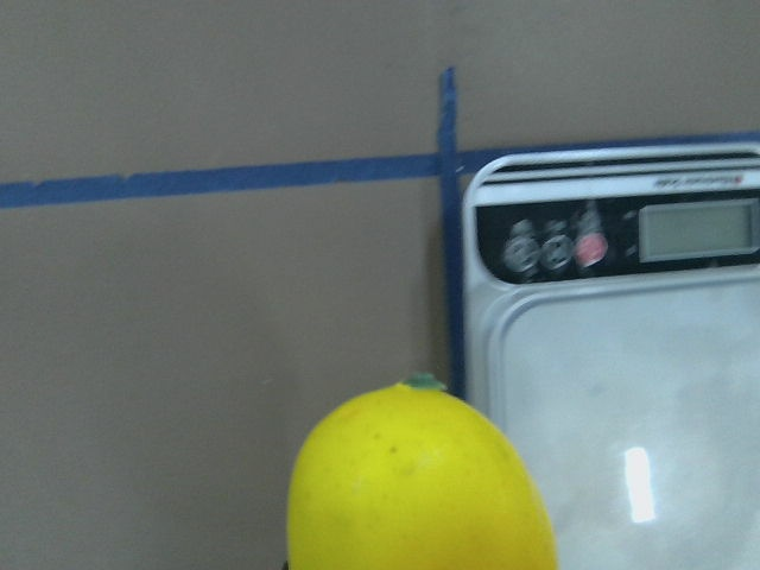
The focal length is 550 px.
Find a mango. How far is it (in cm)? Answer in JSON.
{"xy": [418, 487], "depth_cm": 12.3}
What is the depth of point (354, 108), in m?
0.249
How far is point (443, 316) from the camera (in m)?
0.256
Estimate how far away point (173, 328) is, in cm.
24.6
